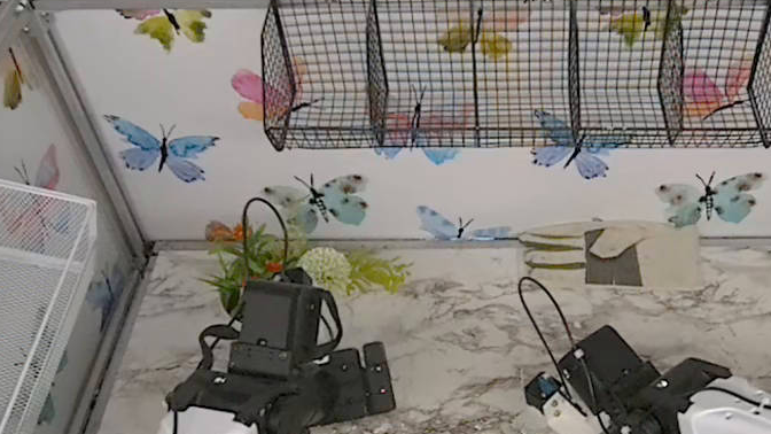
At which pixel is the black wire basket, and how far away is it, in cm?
(714, 70), 101.8 cm
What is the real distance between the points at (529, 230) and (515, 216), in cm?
3.0
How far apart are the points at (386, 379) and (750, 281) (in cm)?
60.3
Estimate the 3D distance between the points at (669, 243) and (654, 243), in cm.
2.1
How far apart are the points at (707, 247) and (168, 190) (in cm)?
76.3
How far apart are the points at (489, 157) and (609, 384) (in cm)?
51.6
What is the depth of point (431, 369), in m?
1.108
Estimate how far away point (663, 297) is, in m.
1.175
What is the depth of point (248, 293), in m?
0.678
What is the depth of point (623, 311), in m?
1.162
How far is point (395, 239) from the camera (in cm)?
127.9
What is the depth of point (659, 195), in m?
1.217
